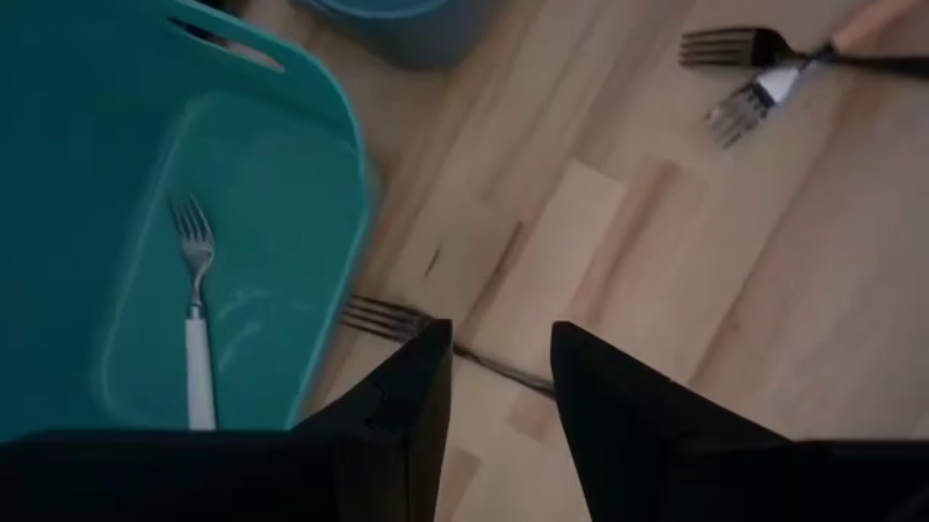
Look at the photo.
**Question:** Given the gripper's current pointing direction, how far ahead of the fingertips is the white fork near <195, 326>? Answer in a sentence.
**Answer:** Only counting the approach direction, the white fork near <195, 326> is forward of the fingertip plane by 17.9 cm.

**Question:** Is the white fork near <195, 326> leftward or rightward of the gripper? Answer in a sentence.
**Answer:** Horizontally, the white fork near <195, 326> is offset from the gripper to the left.

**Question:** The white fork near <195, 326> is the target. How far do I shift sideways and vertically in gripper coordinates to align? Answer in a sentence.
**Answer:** The sideways and vertical offset from the gripper's axis to the white fork near <195, 326> is 19.0 cm to the left and 8.8 cm down.

